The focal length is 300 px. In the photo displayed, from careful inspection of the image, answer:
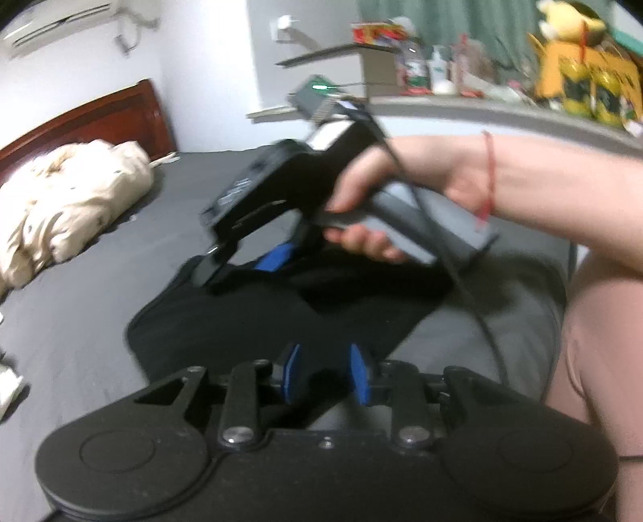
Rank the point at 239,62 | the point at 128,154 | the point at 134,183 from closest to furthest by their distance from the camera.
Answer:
the point at 134,183, the point at 128,154, the point at 239,62

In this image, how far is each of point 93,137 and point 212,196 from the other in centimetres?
146.1

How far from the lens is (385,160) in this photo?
0.600 ft

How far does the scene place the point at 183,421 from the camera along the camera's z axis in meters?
0.060

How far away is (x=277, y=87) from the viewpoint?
95.6cm

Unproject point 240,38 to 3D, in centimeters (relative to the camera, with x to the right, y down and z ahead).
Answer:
(-33.3, -90.7, 83.3)

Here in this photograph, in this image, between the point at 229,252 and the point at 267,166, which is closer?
the point at 267,166

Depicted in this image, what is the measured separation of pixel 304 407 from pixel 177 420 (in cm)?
12.9

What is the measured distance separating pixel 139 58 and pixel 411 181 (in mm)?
2202

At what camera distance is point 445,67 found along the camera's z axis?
2.510 ft

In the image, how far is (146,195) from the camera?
0.805 meters

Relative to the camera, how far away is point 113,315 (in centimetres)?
29.8

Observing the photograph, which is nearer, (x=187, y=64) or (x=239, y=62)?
(x=239, y=62)

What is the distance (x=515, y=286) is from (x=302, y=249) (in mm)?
210

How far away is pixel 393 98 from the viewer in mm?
596

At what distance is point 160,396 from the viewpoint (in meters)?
0.076

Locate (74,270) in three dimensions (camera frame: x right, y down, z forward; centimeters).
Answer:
(-50.8, -1.2, 44.0)
